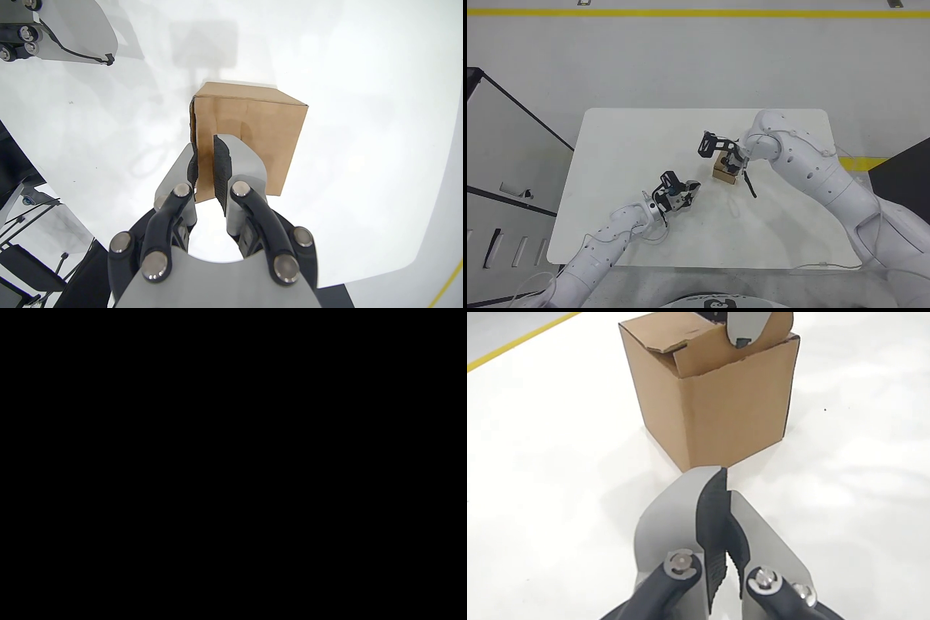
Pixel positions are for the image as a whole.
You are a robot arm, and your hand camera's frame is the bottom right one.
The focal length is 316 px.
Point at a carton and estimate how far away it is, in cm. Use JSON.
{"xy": [714, 409], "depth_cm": 18.7}
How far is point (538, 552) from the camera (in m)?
0.193
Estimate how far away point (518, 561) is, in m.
0.190
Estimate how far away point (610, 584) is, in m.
0.180
